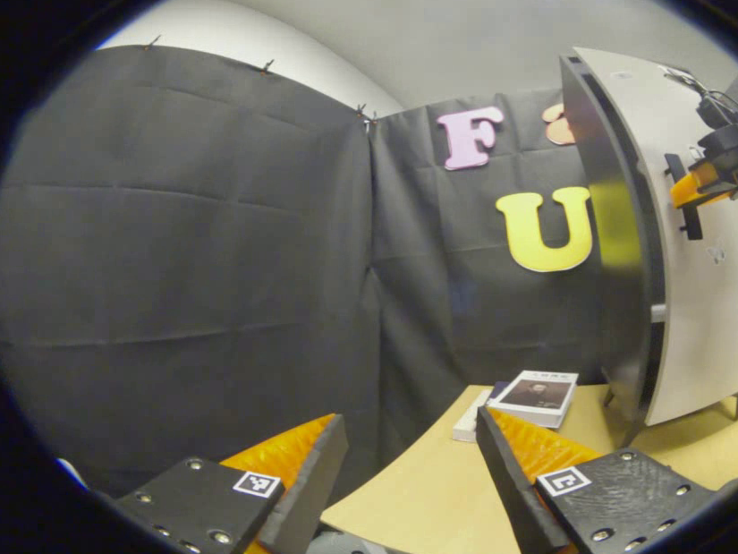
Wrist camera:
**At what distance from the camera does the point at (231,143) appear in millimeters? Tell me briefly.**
755 mm.

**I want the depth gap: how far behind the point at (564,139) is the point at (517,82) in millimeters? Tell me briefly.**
Roughly 1162 mm.

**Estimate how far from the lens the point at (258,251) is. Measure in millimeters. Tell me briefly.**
Depth: 824 mm.

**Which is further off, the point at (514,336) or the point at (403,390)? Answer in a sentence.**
I'd go with the point at (403,390).

